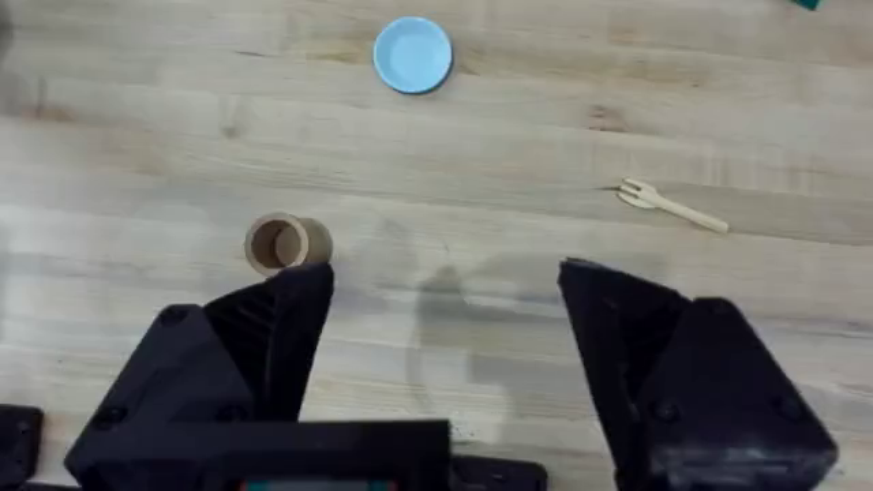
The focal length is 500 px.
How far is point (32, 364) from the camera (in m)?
0.495
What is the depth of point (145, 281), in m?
0.500
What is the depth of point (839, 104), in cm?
50.9
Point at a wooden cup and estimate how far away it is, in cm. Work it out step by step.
Pixel: (284, 244)
Edges: (244, 251), (326, 230)
Apparent span = √((326 − 244)² + (251 − 230)²) = 85 px
Physical span ≈ 7.6 cm
Distance = focal length × physical span / apparent span = 500 × 7.6 / 85 = 44.7 cm
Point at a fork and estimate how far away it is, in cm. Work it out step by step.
Pixel: (671, 206)
Edges: (618, 187), (729, 227)
Apparent span = √((729 − 618)² + (227 − 187)²) = 118 px
Physical span ≈ 11.6 cm
Distance = focal length × physical span / apparent span = 500 × 11.6 / 118 = 49.2 cm
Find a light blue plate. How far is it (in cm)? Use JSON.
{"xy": [413, 55], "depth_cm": 50.9}
